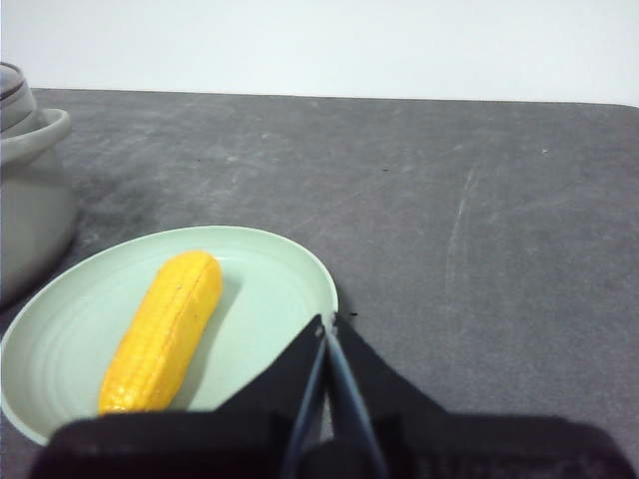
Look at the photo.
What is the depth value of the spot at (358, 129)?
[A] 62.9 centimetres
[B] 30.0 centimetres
A
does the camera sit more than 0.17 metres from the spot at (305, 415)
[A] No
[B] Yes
A
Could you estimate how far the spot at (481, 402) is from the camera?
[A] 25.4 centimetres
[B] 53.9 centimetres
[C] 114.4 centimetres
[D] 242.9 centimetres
A
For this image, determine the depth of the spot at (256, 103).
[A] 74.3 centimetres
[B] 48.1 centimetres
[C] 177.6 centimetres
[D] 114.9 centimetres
A
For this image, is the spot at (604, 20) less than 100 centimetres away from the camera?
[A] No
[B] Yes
B
